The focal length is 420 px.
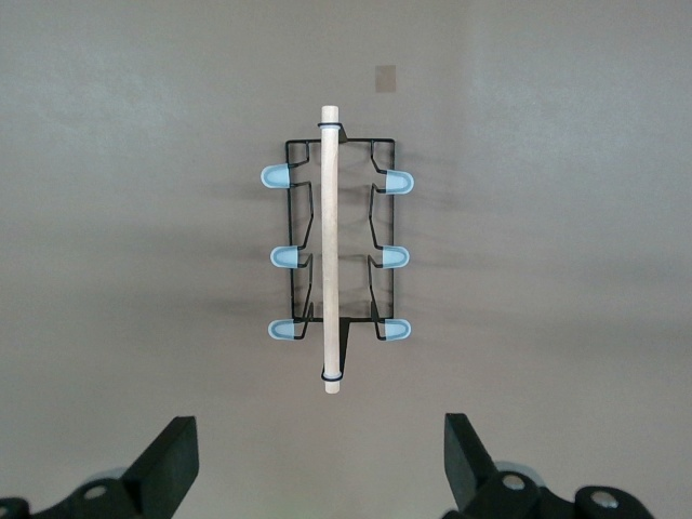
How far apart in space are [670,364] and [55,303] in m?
0.820

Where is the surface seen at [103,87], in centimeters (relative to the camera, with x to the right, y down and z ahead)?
(-29.5, -21.3, 49.8)

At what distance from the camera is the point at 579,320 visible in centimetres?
53.6

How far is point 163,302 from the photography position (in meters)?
0.553

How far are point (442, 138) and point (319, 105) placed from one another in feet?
0.495

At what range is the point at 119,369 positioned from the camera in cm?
57.7

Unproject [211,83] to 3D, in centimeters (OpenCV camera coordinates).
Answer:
(-16.3, -21.3, 49.2)

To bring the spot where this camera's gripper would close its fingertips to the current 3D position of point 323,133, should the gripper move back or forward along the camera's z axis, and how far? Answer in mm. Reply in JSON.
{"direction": "forward", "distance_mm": 166}

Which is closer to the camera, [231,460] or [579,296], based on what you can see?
[579,296]

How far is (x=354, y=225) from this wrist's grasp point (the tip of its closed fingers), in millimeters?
374

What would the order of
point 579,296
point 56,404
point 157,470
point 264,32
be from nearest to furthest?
point 157,470, point 264,32, point 579,296, point 56,404

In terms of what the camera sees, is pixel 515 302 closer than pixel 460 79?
No

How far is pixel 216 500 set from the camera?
617mm

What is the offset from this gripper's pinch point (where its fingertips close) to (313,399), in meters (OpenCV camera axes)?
(-0.040, 0.124, 0.410)

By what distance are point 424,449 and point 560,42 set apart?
53.9cm

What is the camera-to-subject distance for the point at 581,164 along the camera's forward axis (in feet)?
1.623

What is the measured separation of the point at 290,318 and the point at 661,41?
53.6 cm

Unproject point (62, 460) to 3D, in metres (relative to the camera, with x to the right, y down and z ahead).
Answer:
(-0.423, 0.289, 0.612)

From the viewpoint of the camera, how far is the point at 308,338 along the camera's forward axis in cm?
55.6

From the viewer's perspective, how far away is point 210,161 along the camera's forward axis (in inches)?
20.15

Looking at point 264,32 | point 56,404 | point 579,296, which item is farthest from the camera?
point 56,404

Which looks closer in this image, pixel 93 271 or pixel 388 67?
pixel 388 67

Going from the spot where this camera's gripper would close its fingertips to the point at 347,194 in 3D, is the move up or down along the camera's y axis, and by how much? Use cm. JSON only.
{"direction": "up", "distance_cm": 14.8}

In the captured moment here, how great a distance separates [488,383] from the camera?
1.835ft

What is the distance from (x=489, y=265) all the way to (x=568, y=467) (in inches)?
12.48

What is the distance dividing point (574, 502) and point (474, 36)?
49.4cm

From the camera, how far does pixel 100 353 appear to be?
573 mm
